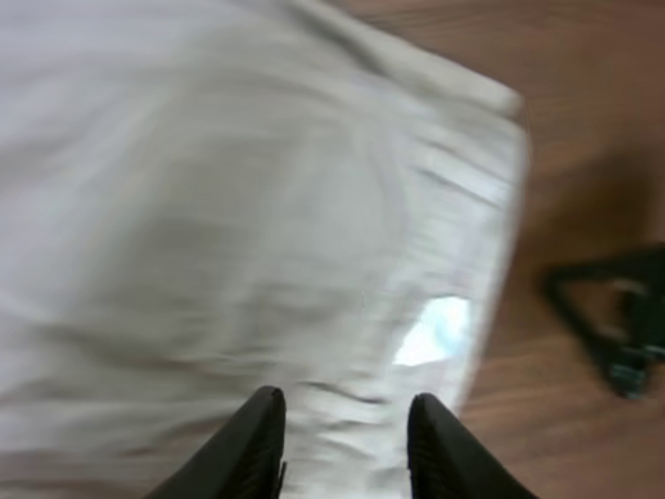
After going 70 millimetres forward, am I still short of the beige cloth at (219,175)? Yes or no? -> Yes
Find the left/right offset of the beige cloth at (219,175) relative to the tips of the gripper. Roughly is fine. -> Left 7 centimetres
